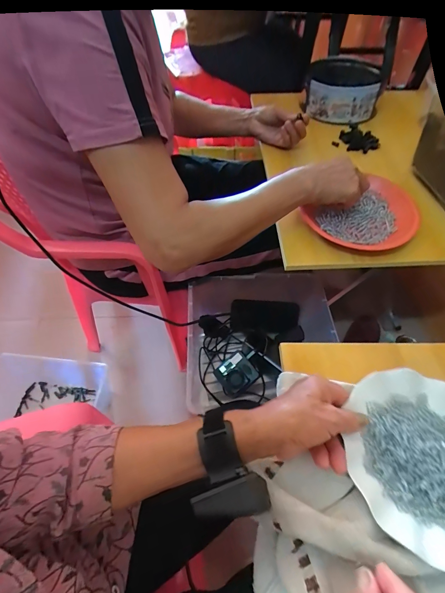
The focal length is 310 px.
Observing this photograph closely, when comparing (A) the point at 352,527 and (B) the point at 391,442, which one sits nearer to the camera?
(A) the point at 352,527

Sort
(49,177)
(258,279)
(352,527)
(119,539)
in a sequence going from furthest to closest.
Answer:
1. (258,279)
2. (49,177)
3. (119,539)
4. (352,527)

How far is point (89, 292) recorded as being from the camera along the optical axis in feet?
2.452

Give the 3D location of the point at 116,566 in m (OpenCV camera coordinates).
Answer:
(-0.124, 0.315, 0.357)

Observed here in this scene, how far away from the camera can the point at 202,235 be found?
0.393 metres

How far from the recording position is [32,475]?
259 mm

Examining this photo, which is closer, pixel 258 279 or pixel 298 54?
pixel 258 279

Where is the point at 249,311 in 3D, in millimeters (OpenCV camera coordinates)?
(65, 36, 751)

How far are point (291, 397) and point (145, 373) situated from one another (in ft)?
2.641

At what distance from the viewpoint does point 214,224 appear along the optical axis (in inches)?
15.33

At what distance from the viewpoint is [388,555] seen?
268mm

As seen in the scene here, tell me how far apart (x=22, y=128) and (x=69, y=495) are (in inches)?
17.40

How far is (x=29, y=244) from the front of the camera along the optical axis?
20.77 inches

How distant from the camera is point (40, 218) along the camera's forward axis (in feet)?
1.724

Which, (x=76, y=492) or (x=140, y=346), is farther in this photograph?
(x=140, y=346)

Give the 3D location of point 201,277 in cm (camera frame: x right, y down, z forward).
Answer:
(-4.7, -4.2, 67.8)

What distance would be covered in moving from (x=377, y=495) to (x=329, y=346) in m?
0.185

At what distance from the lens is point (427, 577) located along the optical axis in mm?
273

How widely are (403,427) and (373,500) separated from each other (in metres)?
0.083

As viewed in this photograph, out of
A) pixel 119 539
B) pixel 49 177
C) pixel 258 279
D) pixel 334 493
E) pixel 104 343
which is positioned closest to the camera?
pixel 334 493

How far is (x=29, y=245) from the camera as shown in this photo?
0.528m

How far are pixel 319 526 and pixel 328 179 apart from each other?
424 millimetres

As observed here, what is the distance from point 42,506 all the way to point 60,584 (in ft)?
0.230
